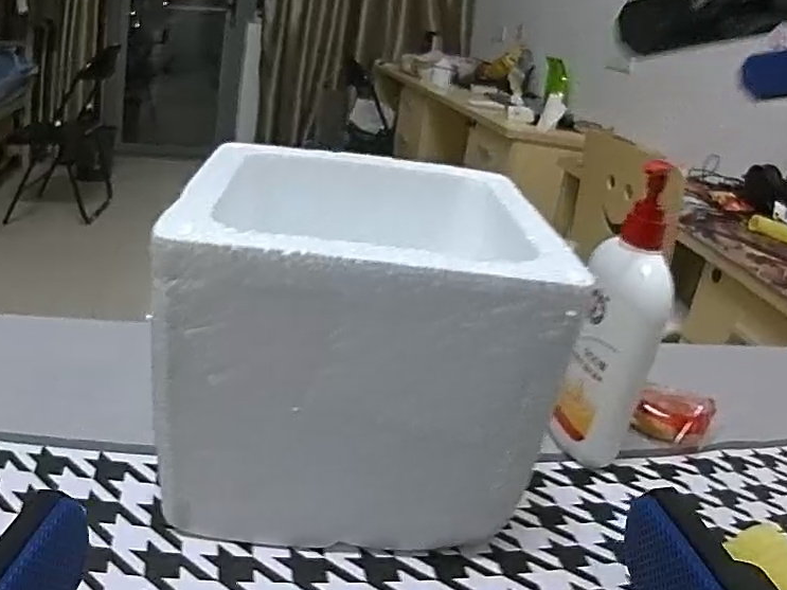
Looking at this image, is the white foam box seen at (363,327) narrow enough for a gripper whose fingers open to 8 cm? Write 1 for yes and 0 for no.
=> 0
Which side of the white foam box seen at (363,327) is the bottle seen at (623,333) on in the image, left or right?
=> right
